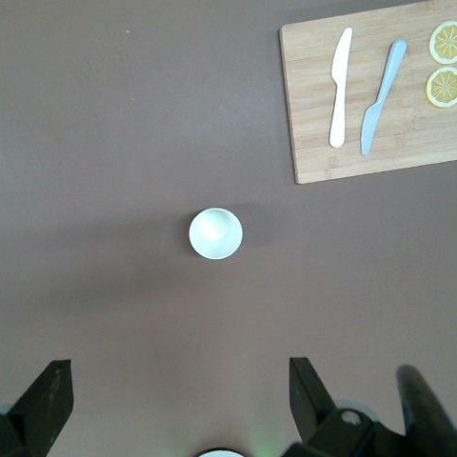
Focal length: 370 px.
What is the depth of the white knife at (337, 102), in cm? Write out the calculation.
Real size ≈ 17.0 cm
Edge pixels: (334, 147), (343, 32)
Apparent size = √((343 − 334)² + (147 − 32)²) = 115 px
Distance = focal length × real size / apparent size = 370 × 17.0 / 115 = 54.7 cm
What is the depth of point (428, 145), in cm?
58.1
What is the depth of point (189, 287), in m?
0.633
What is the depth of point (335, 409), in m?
0.111
